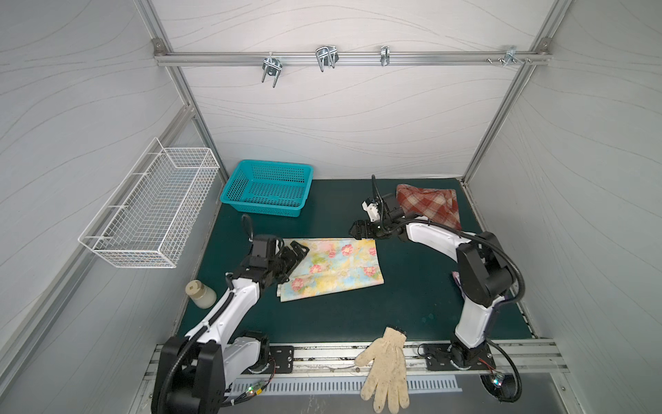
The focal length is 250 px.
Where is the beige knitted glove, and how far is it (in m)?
(386, 379), 0.719 m
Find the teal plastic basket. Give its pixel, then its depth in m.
(266, 188), 1.205 m
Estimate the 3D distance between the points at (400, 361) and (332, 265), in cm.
36.2
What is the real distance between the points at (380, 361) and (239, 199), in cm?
84.6
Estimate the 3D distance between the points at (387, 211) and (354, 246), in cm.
27.6
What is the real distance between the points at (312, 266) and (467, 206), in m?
0.749
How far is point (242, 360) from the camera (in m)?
0.562
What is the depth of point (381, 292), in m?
0.888
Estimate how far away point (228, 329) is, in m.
0.472
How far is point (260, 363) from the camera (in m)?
0.682
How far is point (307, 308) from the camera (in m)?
0.859
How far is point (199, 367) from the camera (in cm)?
39.6
